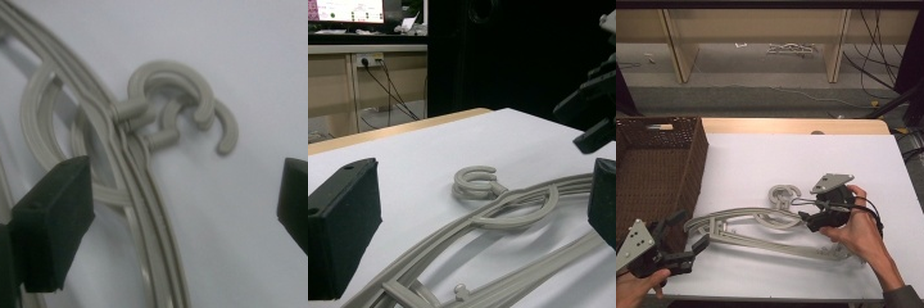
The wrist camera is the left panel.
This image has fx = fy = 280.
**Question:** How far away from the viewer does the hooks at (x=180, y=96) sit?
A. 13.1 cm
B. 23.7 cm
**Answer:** B.

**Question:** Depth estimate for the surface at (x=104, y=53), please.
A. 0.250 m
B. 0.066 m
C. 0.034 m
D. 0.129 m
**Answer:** A.

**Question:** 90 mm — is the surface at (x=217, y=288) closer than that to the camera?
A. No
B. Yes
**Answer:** A.

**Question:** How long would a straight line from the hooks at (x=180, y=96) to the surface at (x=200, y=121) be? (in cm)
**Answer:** 3.1 cm

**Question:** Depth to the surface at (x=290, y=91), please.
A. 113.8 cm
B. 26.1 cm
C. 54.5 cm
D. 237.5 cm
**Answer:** B.

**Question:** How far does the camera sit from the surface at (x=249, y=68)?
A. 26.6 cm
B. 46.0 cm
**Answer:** A.

